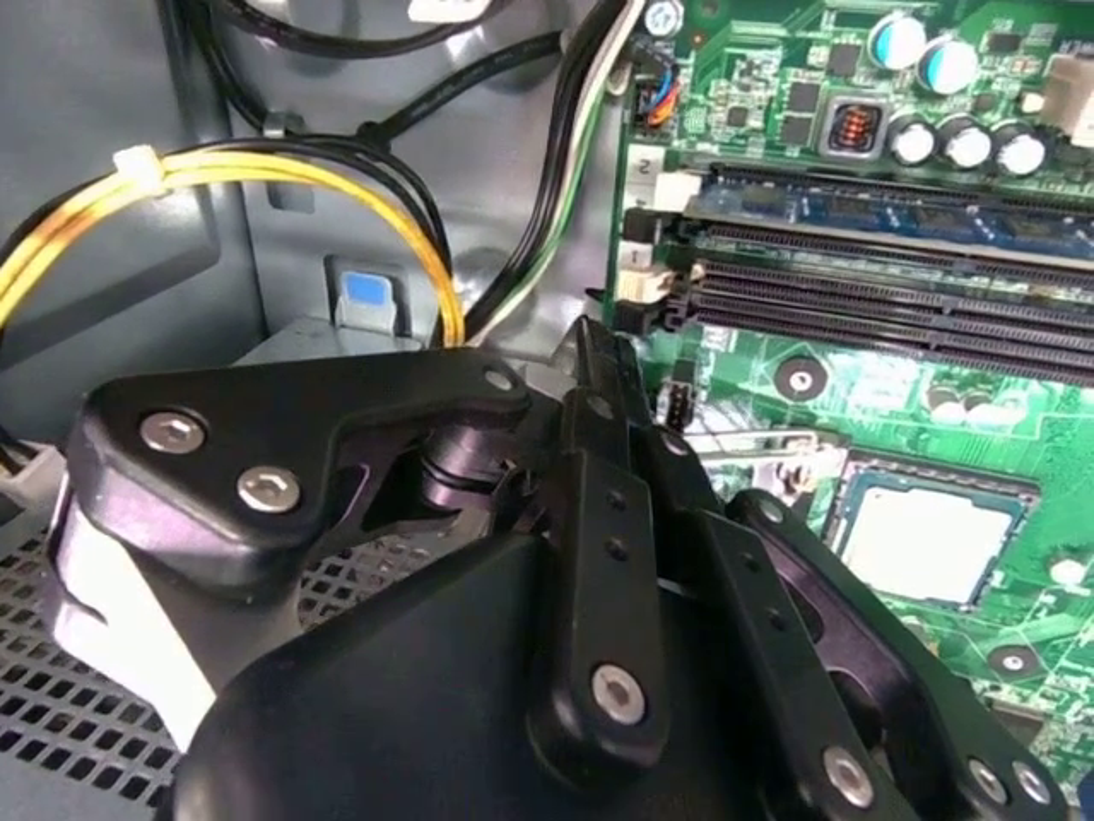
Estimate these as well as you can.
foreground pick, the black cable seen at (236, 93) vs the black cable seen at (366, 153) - the black cable seen at (366, 153)
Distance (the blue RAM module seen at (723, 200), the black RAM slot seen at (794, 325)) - 0.041 metres
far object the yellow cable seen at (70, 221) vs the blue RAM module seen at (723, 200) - the blue RAM module
